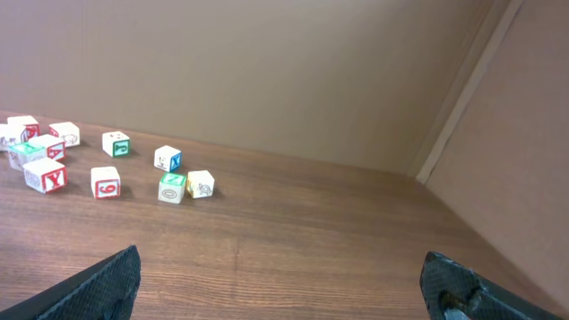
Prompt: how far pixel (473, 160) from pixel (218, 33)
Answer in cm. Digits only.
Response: 58.6

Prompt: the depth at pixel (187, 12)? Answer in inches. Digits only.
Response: 20.0

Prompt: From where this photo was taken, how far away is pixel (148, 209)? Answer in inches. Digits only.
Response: 15.1

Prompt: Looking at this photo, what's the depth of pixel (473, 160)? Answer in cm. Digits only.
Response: 62.5

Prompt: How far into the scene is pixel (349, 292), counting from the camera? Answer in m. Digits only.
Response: 0.345

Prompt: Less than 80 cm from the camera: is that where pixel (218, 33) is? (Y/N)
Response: Y

